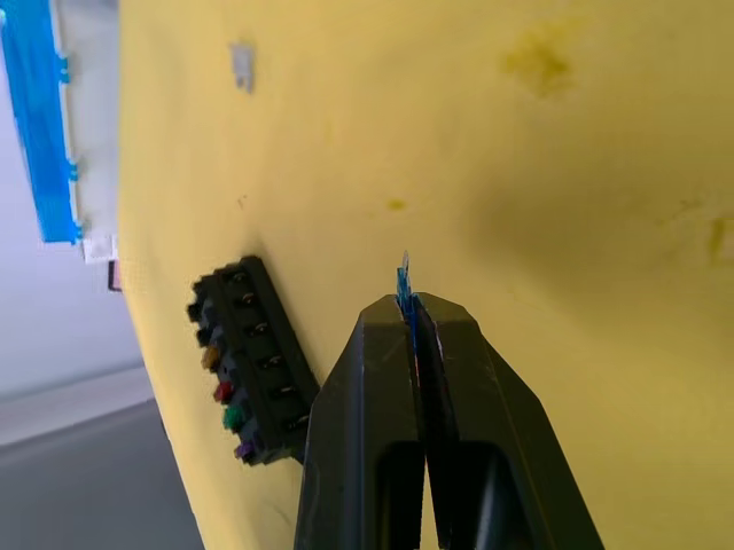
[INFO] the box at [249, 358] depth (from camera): 20.2 centimetres.
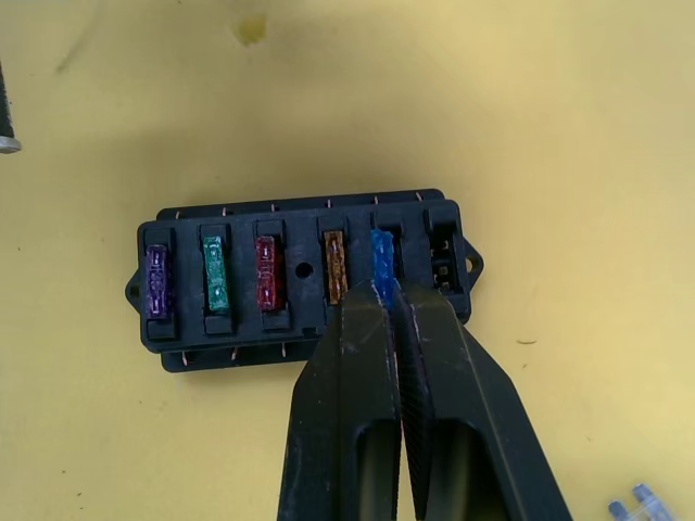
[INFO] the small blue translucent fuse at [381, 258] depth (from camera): 10.8 centimetres.
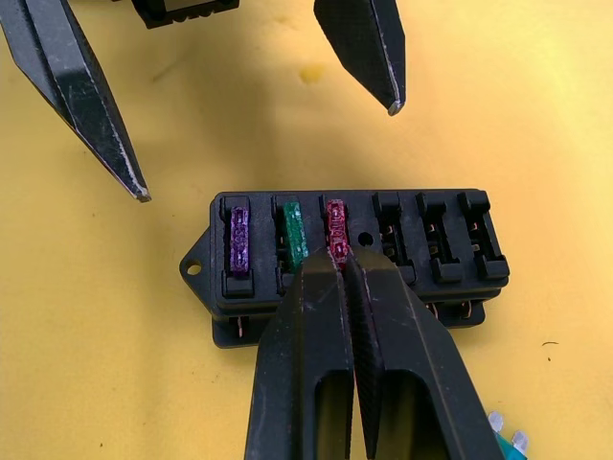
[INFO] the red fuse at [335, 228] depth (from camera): 11.2 centimetres.
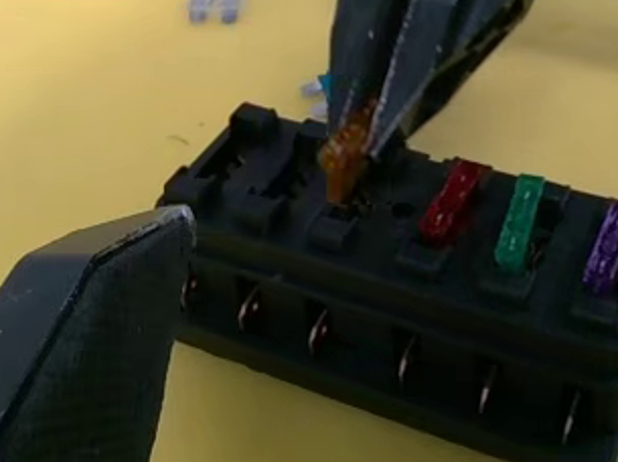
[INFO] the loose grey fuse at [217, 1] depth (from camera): 25.4 centimetres.
